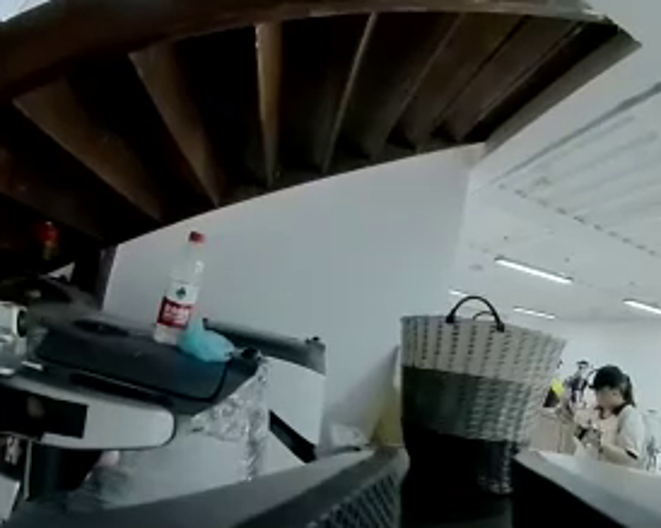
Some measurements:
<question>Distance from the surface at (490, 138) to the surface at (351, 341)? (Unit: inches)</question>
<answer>Around 59.2 in, point to point.</answer>
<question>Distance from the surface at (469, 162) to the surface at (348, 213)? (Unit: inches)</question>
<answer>Around 34.3 in, point to point.</answer>
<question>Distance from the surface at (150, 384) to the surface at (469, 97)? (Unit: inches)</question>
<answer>Around 70.0 in, point to point.</answer>
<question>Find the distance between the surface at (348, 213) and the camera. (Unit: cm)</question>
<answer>Depth: 203.8 cm.</answer>
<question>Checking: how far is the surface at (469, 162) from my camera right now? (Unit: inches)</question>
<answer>About 86.1 in from the camera.</answer>
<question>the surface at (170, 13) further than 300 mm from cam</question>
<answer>Yes.</answer>
